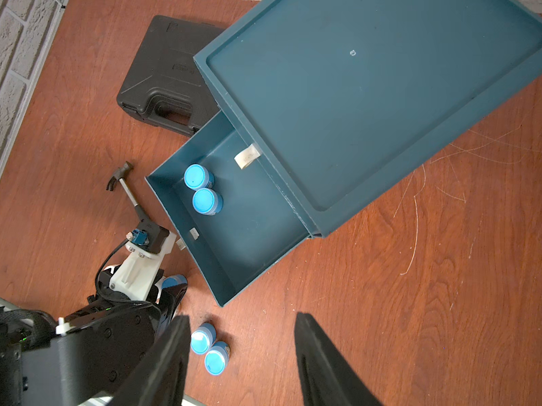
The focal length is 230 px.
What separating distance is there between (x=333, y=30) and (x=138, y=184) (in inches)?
15.89

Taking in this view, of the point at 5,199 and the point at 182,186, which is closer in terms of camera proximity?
the point at 182,186

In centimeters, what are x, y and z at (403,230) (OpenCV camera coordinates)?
(20.1, 3.9, 37.7)

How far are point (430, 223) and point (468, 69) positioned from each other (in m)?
0.250

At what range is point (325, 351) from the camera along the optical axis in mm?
78

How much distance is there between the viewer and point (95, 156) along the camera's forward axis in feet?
1.453

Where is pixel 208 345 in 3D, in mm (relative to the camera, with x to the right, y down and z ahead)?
(-100, 207, 346)

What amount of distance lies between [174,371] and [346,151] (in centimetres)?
16.1

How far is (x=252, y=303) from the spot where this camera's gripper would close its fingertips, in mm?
302

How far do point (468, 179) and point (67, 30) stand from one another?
2.911ft

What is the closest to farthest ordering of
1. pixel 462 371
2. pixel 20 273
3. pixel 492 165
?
pixel 462 371
pixel 492 165
pixel 20 273

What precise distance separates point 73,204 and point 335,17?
1.779 ft

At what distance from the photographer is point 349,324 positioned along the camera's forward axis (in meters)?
0.364

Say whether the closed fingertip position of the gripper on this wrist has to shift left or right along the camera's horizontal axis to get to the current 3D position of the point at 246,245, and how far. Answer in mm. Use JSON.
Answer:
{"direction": "left", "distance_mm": 29}

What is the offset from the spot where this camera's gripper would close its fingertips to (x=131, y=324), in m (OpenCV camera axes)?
(-0.117, 0.054, 0.099)

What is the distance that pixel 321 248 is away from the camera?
38.2 centimetres

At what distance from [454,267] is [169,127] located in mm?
500

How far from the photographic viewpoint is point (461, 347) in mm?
351

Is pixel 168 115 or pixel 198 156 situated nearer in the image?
pixel 198 156

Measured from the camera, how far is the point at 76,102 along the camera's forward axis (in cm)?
46.9

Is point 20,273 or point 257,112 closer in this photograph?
point 257,112

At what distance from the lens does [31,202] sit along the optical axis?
0.439 m

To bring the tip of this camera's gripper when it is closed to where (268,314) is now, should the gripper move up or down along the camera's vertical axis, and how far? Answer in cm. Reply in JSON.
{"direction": "down", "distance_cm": 11.9}

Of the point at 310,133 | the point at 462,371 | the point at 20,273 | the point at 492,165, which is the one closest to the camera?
the point at 310,133

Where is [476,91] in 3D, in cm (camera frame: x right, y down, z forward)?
(14.2, -7.3, 17.6)

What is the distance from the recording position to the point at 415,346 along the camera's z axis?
1.162 ft

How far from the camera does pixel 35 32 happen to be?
0.493 metres
